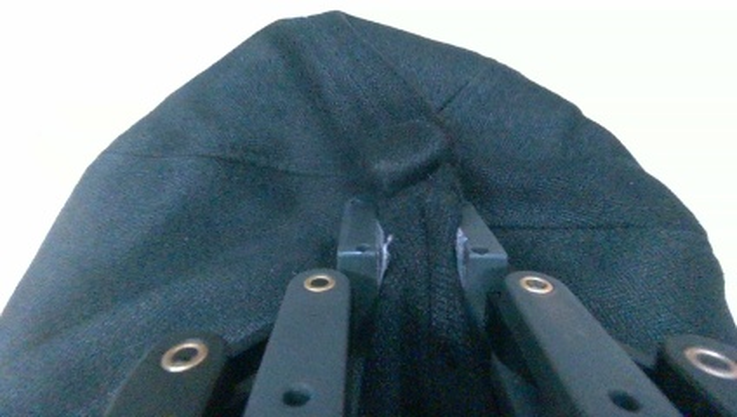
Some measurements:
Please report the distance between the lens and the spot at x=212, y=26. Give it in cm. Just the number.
20

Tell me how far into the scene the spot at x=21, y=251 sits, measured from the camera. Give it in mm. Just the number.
153

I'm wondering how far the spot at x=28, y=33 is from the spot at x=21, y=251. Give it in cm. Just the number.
13

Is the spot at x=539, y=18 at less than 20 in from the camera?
Yes

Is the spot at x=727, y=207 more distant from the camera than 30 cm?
No

